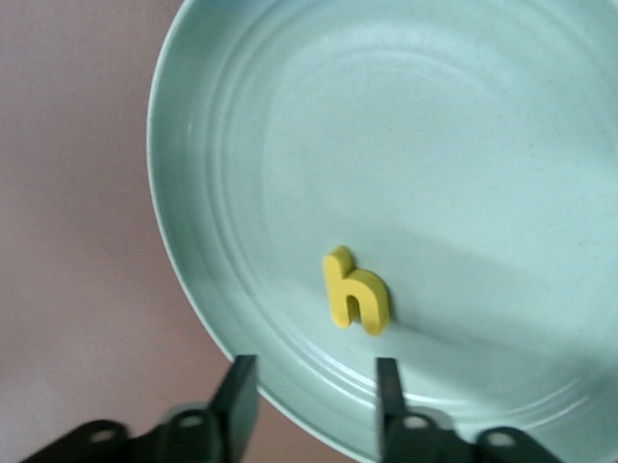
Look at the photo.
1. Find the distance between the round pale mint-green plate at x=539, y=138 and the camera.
Roughly 5.3in
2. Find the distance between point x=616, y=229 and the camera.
Roughly 5.1in
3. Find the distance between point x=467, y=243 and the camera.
Roughly 6.3in
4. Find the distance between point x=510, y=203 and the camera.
Roughly 5.8in
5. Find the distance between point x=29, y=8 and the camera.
Roughly 9.9in
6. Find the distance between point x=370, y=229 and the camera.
Roughly 7.1in
